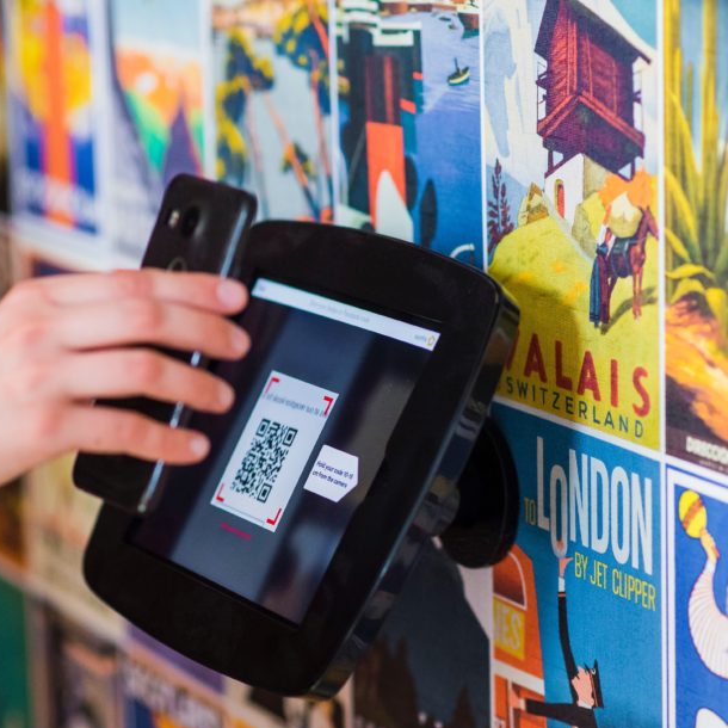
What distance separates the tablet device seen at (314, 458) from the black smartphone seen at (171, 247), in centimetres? Just about 14.5 cm.
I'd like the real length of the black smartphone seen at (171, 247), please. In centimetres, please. I make the black smartphone seen at (171, 247) about 16.0 cm.
